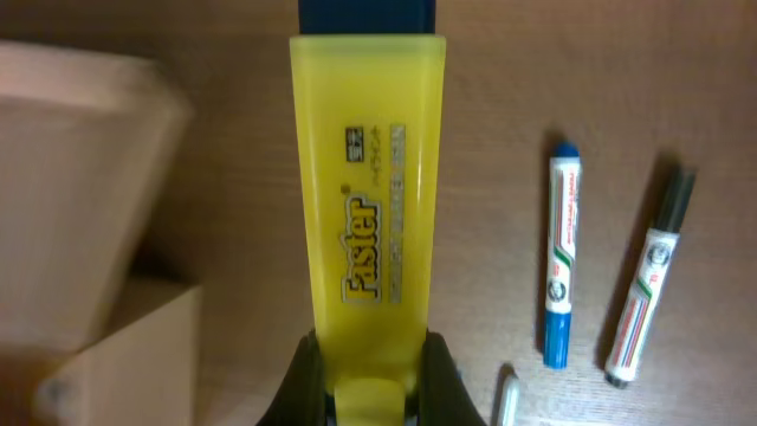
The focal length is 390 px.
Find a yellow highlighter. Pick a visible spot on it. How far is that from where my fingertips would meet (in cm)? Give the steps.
Where the fingertips would meet: pixel (374, 352), depth ~ 9.5 cm
Yellow highlighter: pixel (367, 77), depth ~ 6.4 cm
Forward = object depth - fingertip depth = 6.4 - 9.5 = -3.1 cm
Right of the fingertips ~ -0.1 cm
Down from the fingertips ~ -5.7 cm
Distance = sqrt(forward**2 + right**2 + down**2) = sqrt((-3.1)**2 + (-0.1)**2 + (-5.7)**2) = 6.5 cm
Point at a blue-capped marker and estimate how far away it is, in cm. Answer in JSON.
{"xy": [565, 160], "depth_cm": 21.9}
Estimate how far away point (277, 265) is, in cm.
26.3
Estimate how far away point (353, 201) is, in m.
0.07
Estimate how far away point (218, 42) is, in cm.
24.5
